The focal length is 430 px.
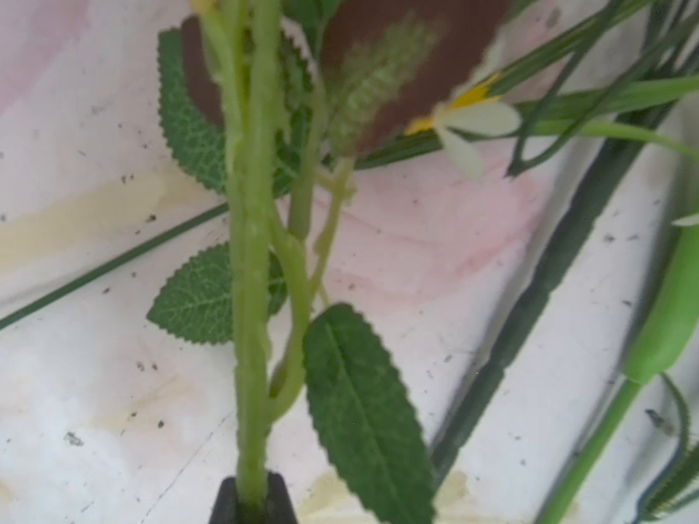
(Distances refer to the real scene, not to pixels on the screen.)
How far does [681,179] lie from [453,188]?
9.3cm

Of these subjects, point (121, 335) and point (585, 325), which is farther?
point (585, 325)

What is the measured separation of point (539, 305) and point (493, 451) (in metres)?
0.06

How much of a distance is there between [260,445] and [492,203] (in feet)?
0.34

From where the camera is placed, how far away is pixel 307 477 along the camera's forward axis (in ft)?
0.45

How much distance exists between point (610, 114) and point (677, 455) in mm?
123

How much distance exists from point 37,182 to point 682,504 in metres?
0.27

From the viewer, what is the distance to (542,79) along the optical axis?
0.13 m

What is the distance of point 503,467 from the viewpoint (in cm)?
17.3

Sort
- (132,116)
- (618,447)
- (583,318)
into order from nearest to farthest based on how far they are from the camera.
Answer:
(132,116) < (583,318) < (618,447)

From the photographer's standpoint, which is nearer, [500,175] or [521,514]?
[500,175]

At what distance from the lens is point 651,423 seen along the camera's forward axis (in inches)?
8.01

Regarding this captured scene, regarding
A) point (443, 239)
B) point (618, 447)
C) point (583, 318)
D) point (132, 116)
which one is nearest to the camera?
point (132, 116)

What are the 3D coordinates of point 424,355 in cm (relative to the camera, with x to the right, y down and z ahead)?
(2.2, 2.8, 14.7)

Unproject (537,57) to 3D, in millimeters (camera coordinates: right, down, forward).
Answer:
(47, -51, 127)

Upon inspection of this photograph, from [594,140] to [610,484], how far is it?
5.08 inches

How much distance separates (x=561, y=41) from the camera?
128 millimetres

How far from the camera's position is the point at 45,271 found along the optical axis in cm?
9.1

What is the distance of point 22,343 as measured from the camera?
0.301 ft

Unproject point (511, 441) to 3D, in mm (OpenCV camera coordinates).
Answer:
(55, 60, 172)

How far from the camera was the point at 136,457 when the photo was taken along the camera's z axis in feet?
0.36

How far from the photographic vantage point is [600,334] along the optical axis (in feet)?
0.59

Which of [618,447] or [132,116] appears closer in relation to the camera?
[132,116]
